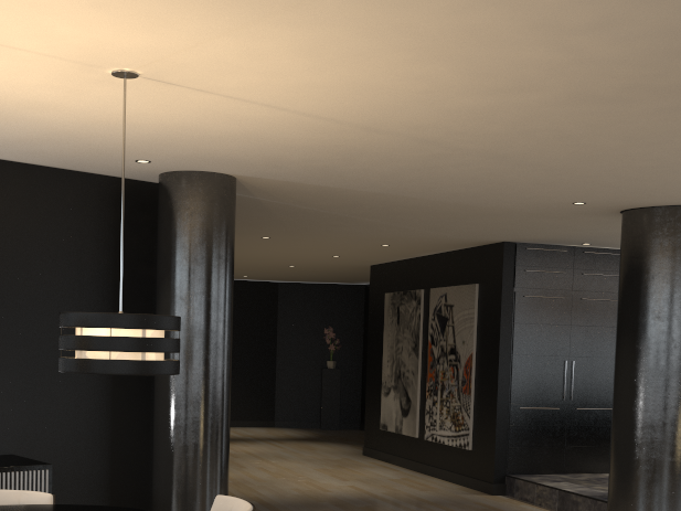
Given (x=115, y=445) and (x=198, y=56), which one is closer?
(x=198, y=56)

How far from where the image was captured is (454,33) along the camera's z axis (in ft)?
12.5

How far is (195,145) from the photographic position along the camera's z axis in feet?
19.5

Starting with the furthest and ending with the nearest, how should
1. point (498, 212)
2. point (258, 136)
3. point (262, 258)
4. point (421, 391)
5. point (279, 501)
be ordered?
point (262, 258) > point (421, 391) > point (279, 501) > point (498, 212) > point (258, 136)

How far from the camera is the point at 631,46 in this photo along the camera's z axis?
13.0ft

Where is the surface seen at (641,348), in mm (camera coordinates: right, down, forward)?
(2402, 747, 7907)

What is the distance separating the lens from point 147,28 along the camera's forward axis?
3801 mm

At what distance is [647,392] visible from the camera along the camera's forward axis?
784 centimetres

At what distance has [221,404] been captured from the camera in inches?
266

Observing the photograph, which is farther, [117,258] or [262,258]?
[262,258]

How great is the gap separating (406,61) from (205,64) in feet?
2.77

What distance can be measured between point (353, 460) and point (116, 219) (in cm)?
705

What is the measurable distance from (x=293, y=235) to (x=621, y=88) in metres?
6.33

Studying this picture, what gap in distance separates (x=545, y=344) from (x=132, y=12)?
7.92 m

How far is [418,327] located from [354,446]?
349 cm

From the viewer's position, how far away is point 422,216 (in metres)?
8.89

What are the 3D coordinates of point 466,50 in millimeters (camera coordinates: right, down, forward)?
(487, -789, 4019)

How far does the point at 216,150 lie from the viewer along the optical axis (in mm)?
6092

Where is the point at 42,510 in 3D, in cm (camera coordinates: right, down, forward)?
(-137, 116, 430)

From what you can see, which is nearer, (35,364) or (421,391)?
(35,364)

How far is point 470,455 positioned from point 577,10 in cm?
803

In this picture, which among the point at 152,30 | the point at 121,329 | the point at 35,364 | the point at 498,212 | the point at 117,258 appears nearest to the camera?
the point at 152,30

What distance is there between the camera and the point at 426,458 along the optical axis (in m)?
12.0
